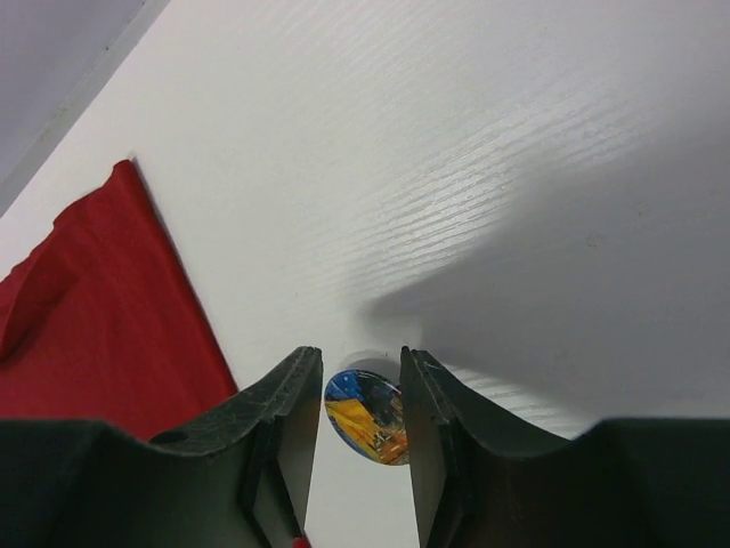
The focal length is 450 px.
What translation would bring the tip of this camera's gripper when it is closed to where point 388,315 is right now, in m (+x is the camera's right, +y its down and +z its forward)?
(0.012, -0.004, 0.008)

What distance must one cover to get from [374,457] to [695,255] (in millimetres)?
126

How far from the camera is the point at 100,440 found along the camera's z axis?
0.033 meters

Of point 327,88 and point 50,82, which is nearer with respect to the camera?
point 327,88

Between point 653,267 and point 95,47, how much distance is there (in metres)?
0.240

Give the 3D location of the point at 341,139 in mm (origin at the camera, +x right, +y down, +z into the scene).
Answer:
(-7, -43, 146)

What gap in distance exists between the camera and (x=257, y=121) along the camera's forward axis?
0.161 meters

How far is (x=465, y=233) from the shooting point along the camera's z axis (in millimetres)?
134

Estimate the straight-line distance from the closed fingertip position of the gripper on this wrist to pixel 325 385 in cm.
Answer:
4.4

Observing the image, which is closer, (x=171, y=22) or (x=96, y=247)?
(x=171, y=22)

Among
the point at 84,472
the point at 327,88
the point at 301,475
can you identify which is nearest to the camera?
the point at 84,472

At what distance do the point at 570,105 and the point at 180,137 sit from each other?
0.482 ft

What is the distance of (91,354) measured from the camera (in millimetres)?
283

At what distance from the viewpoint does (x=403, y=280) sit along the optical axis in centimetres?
15.0

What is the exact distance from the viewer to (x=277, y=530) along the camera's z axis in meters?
0.077

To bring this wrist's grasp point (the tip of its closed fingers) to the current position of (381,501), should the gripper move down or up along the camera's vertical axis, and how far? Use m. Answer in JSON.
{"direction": "down", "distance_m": 0.077}

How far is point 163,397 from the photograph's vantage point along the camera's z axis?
252 mm

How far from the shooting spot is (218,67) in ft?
0.536

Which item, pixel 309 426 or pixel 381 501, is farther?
pixel 381 501

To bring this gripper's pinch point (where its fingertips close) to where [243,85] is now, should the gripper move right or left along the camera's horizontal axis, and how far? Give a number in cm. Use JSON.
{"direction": "left", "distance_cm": 4.0}

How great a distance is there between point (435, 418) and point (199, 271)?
0.153 metres

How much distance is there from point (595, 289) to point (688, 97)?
1.94 inches

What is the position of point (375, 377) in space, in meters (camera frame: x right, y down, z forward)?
(0.005, 0.038, 0.162)

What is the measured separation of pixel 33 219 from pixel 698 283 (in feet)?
1.078

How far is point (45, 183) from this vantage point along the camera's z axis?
9.91 inches

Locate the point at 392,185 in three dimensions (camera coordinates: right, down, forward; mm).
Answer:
(10, -27, 142)

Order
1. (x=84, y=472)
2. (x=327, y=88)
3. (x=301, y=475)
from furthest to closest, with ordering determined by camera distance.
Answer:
1. (x=327, y=88)
2. (x=301, y=475)
3. (x=84, y=472)
